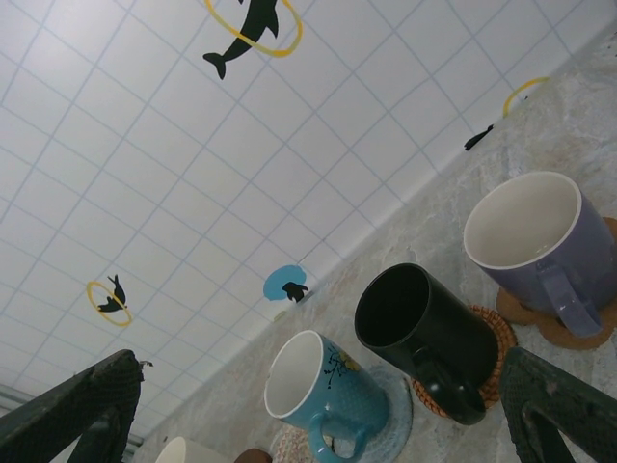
**Estimate how far the lavender mug seen at (536, 235) sits to the left or right of the gripper tips. (in centimeters)**
19 to the right

**In image terms, is the black mug seen at (442, 333) left of the end effector? Return a boolean.**
false

**How far is it, along the gripper's heading, from the fingertips to the blue mug seen at (318, 391)? (in centimeters) Digits only.**
15

**Camera view: the patterned coaster seen at (506, 340) left or right of the gripper?**
right

**Is the black mug seen at (442, 333) still farther away than 31 cm along the line the tool tip is pointing? Return a boolean.**
false

**would 9.2 cm of forward travel leave the gripper short of the patterned coaster seen at (506, 340)
Return a boolean.**
true

